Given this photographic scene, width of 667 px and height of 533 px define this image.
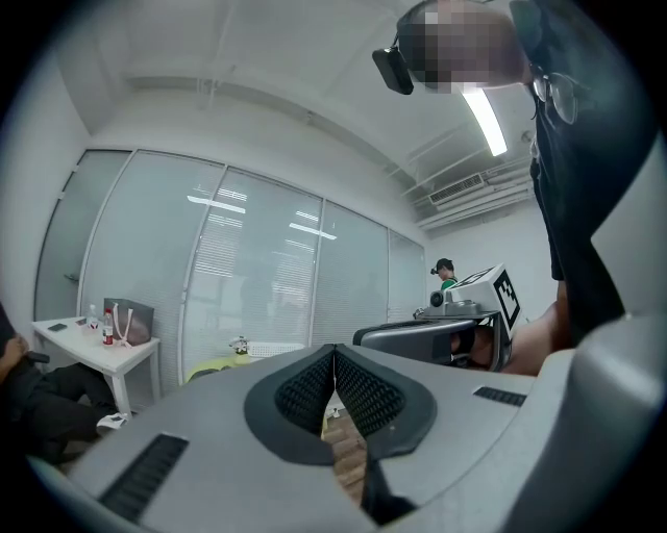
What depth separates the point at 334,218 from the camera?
69.56 inches

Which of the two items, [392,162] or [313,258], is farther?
[392,162]

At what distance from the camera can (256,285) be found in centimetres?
126.2

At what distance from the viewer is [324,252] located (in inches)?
64.31

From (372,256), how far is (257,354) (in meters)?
1.650

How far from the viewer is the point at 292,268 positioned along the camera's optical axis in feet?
4.737

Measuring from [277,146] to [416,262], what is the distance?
2676mm

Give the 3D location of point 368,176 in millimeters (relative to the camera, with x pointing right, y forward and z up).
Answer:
(543, 2217, 1435)

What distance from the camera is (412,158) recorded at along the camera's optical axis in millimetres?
1929

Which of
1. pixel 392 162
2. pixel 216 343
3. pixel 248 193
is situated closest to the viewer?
pixel 216 343

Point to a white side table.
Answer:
[99, 352]

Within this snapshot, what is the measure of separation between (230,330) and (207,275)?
0.483 metres

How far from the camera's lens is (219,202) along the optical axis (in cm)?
116.3

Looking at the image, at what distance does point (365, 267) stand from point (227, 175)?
5.884 feet

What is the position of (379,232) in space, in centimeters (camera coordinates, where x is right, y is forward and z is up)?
(65.3, 213.9, 50.4)

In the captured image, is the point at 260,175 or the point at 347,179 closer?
the point at 260,175

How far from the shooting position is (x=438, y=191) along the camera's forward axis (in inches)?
82.22

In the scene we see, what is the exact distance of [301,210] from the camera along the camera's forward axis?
1.575 m
